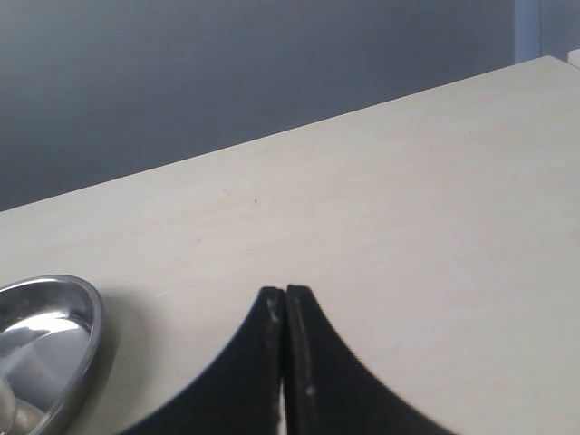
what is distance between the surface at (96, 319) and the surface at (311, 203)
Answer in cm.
Around 22.5cm, point to point.

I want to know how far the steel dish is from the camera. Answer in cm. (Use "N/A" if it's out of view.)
Roughly 37.9cm.

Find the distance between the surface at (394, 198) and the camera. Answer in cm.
It's 42.9cm away.

